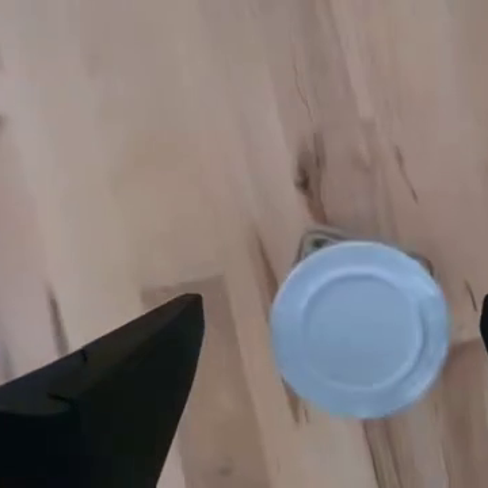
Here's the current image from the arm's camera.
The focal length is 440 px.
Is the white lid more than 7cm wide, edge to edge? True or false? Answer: false
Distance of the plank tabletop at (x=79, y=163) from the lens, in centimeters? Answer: about 22.3cm
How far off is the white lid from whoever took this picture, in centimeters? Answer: about 10.6cm
